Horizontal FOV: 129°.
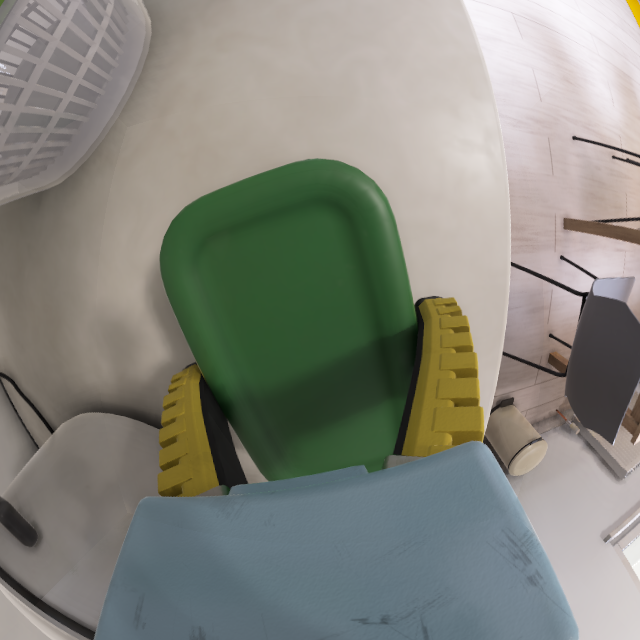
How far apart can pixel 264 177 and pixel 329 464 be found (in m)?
0.144

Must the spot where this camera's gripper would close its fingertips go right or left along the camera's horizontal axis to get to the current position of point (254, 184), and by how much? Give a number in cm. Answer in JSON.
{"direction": "left", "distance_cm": 2.0}

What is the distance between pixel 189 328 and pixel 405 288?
0.090 metres

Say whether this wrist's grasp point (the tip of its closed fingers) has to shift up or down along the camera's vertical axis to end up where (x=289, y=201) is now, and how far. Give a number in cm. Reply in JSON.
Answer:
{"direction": "up", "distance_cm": 6.1}

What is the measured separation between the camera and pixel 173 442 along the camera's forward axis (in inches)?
3.36

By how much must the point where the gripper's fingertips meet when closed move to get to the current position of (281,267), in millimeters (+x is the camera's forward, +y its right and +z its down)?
(-31, -11, -38)

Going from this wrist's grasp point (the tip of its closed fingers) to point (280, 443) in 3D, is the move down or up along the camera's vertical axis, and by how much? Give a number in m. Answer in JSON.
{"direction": "down", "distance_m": 0.047}

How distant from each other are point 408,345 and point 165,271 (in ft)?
0.345

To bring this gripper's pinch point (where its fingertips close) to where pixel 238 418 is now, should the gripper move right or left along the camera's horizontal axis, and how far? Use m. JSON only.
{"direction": "left", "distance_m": 0.036}

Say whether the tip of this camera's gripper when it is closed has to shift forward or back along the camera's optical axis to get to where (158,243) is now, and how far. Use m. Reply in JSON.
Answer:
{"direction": "forward", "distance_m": 0.024}

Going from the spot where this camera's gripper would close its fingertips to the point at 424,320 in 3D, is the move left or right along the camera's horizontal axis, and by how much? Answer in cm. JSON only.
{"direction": "right", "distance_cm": 4.6}

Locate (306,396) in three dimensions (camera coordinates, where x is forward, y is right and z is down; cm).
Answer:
(12.8, -0.6, 3.5)

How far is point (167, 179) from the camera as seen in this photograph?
5.85 inches

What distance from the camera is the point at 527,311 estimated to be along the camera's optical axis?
45.50 inches

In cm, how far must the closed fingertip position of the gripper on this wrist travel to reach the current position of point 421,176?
12.5

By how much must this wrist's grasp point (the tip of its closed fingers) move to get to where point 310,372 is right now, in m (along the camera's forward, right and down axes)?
(-0.016, -0.001, 0.005)

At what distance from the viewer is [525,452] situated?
1015 mm

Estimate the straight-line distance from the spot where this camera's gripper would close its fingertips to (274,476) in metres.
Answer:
0.074

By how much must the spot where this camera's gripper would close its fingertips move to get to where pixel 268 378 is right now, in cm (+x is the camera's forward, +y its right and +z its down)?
(-1.5, -2.0, 0.9)

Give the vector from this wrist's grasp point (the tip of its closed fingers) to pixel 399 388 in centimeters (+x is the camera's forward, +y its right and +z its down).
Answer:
(-1.5, 4.0, 1.4)
